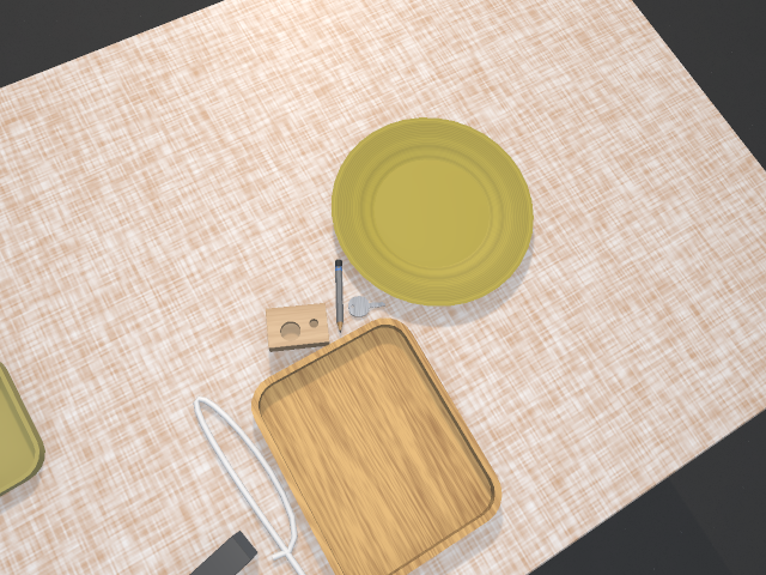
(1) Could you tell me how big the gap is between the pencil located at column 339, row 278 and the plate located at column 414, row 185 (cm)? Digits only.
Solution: 1.1
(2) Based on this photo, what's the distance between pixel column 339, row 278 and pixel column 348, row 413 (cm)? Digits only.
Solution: 15.5
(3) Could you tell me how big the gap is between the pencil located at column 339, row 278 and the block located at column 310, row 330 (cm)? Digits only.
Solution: 1.1
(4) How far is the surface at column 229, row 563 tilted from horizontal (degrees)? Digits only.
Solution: 0
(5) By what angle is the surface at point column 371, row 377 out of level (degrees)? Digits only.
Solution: 0
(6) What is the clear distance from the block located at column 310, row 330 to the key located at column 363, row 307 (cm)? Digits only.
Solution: 2.7
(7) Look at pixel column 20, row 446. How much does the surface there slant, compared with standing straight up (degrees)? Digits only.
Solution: 90
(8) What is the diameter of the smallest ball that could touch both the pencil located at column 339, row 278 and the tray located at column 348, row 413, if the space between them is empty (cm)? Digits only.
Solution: 0.8
